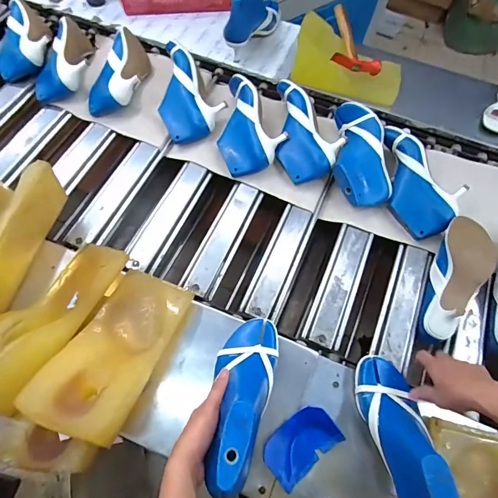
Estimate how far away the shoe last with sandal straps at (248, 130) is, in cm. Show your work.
Edge pixels: (238, 74), (238, 177)
Physical size ≈ 24.1 cm
Size in the image = 177 - 74 = 103 px
Focal length ≈ 360 px
Distance from the camera = focal length × physical size / size in the image = 360 × 24.1 / 103 = 84.2 cm
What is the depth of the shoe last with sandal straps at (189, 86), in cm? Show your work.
Edge pixels: (166, 44), (218, 113)
Physical size ≈ 20.7 cm
Size in the image = √((218 - 166)² + (113 - 44)²) = 86 px
Distance from the camera = focal length × physical size / size in the image = 360 × 20.7 / 86 = 86.7 cm
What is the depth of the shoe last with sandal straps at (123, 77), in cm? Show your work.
Edge pixels: (130, 31), (92, 116)
Physical size ≈ 23.1 cm
Size in the image = √((130 - 92)² + (116 - 31)²) = 93 px
Distance from the camera = focal length × physical size / size in the image = 360 × 23.1 / 93 = 89.4 cm
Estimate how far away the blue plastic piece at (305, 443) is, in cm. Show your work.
Edge pixels: (271, 472), (329, 416)
Physical size ≈ 12.8 cm
Size in the image = √((329 - 271)² + (472 - 416)²) = 81 px
Distance from the camera = focal length × physical size / size in the image = 360 × 12.8 / 81 = 56.9 cm
